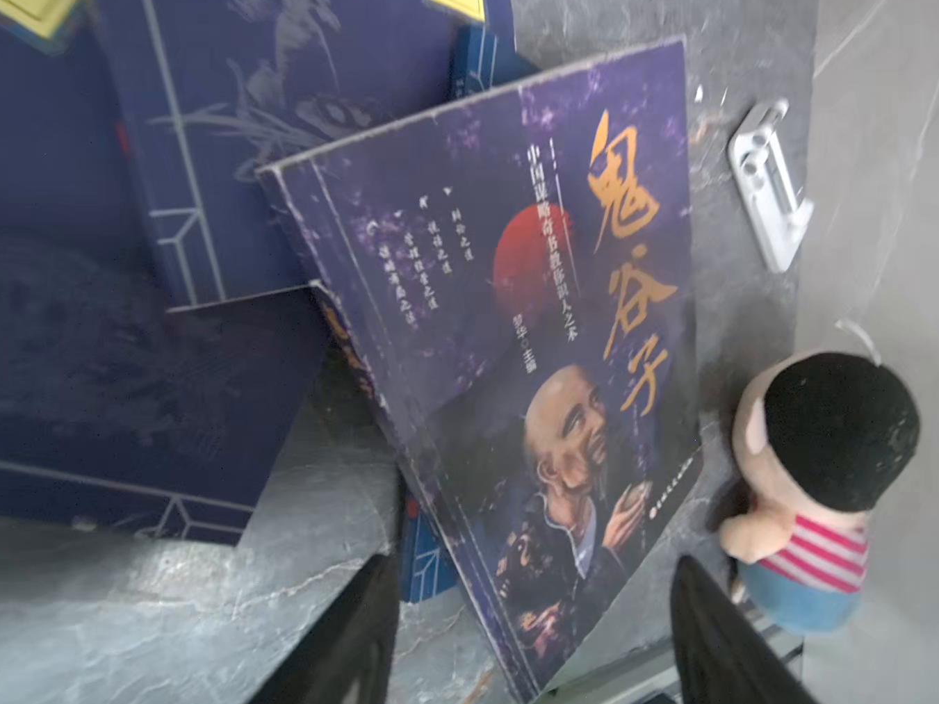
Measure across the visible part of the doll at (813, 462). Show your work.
Real span ≈ 17.0 cm
Opposite edges: (759, 607), (854, 355)
Span in pixels = sqrt((854 - 759)^2 + (607 - 355)^2) = 269 px
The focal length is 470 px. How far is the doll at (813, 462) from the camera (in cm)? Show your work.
Distance = focal length * real span / span in pixels = 470 * 17.0 / 269 = 29.7 cm
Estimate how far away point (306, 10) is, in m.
0.122
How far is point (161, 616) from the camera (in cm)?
13.0
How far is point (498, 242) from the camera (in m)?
0.146
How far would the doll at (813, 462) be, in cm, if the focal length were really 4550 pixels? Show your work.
Distance = focal length * real span / span in pixels = 4550 * 17.0 / 269 = 287.5 cm
